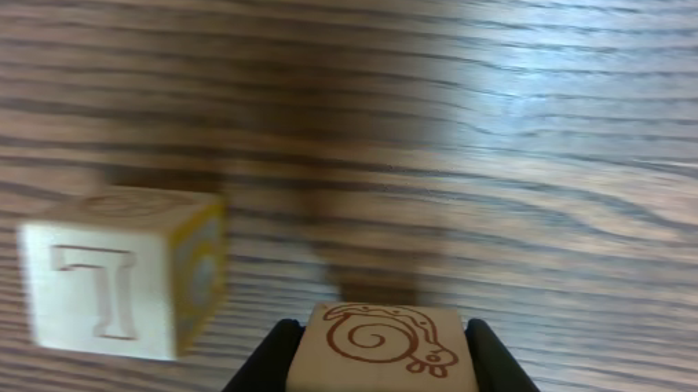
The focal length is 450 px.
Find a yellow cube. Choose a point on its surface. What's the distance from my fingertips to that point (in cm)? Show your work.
Where the fingertips would meet: pixel (365, 347), depth ≈ 9.5 cm
Yellow cube: pixel (123, 251), depth ≈ 8.7 cm
Forward = object depth - fingertip depth = 8.7 - 9.5 = -0.8 cm
Right of the fingertips ≈ -4.7 cm
Down from the fingertips ≈ -2.2 cm
Total distance = √(forward² + right² + down²) = √((-0.8)² + (-4.7)² + (-2.2)²) = 5.3 cm
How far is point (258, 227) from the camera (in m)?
0.12
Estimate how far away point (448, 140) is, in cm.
10.7
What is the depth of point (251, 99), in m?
0.11
